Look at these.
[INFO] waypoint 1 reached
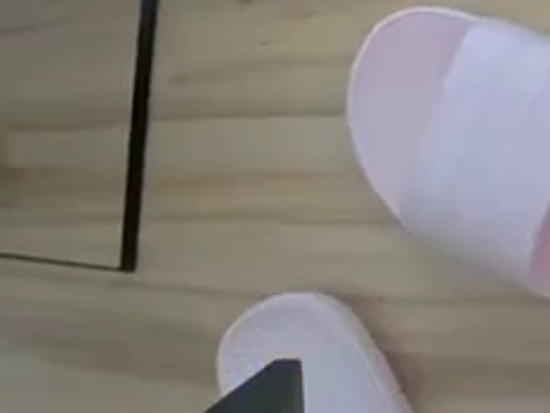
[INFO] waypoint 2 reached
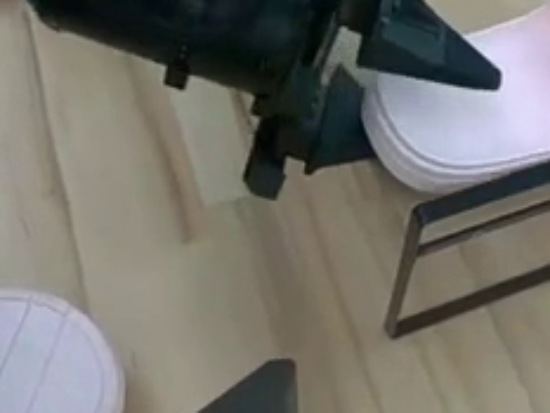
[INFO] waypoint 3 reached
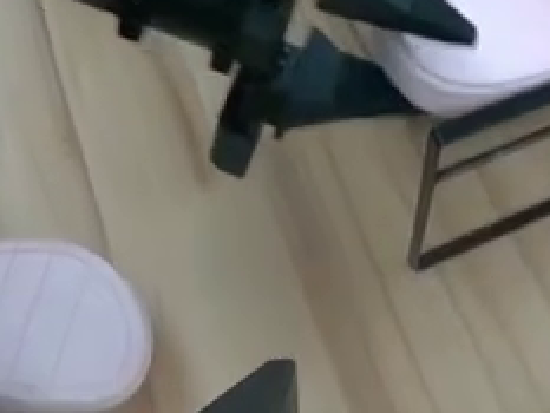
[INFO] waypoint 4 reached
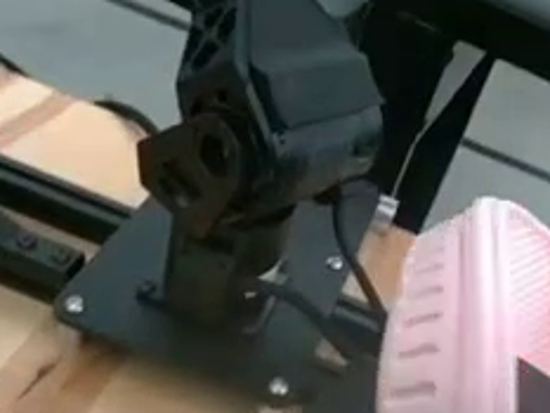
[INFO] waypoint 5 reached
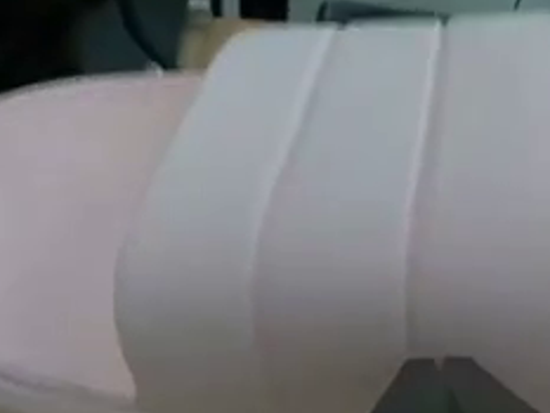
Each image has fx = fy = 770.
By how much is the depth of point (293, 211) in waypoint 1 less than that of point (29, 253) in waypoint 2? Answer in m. 0.165 m
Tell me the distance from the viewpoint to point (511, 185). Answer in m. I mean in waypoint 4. approx. 2.378 m
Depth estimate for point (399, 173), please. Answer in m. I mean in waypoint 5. approx. 0.127 m
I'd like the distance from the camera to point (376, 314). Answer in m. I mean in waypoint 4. approx. 0.431 m
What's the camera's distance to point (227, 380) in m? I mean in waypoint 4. approx. 0.373 m
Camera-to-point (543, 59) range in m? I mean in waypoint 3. approx. 0.333 m
